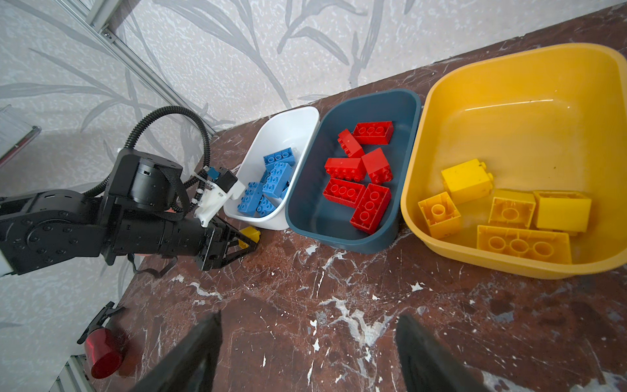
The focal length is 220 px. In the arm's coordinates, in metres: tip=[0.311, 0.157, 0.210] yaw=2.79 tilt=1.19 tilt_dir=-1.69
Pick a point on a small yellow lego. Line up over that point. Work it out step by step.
Small yellow lego: pixel (249, 233)
Spot straight below the gripper: (403, 359)
Error right in the image ≈ -0.227 m
Error up in the image ≈ 0.188 m
Image right, in the arm's axes = (cos(yaw), sin(yaw)) = (cos(2.79), sin(2.79)) = (-0.939, 0.344)
Image up, in the arm's axes = (-sin(yaw), cos(yaw)) = (-0.344, -0.939)
Move = error right × image right + error up × image up = -0.227 × (-0.939, 0.344) + 0.188 × (-0.344, -0.939) = (0.148, -0.255) m
New position = tip + move = (0.311, 0.157) + (0.148, -0.255) = (0.459, -0.098) m
Distance to move = √(0.148² + (-0.255)²) = 0.295 m
Already lined up (within 0.02 m)? 0.295 ≥ 0.02, so no
